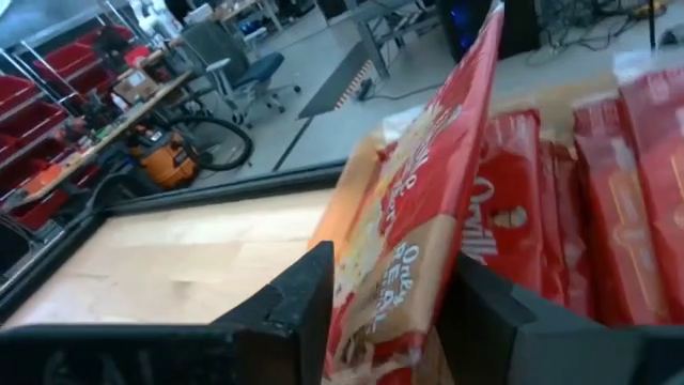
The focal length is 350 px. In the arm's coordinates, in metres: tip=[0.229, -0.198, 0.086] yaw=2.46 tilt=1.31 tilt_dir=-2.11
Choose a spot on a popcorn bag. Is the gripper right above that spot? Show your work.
Popcorn bag: at (416, 241)
Where the gripper would land: (467, 381)
Gap right in the image ≈ 0.016 m (measured in the arm's xy plane; from this camera angle, the point appears left of the landing spot)
Gap up in the image ≈ -0.014 m (measured in the arm's xy plane; from this camera angle, the point appears above the landing spot)
Image right, in the arm's axes = (cos(yaw), sin(yaw)) = (cos(2.46), sin(2.46)) = (-0.777, 0.630)
Image up, in the arm's axes = (-sin(yaw), cos(yaw)) = (-0.630, -0.777)
Move = gap right · image right + gap up · image up = 0.016 · (-0.777, 0.630) + (-0.014) · (-0.630, -0.777) = (-0.004, 0.021) m
Goal = tip + move = (0.229, -0.198) + (-0.004, 0.021) = (0.225, -0.177) m
Length of the move = √((-0.004)² + 0.021²) = 0.021 m
Lined up (within 0.02 m)? 0.021 ≥ 0.02, so no
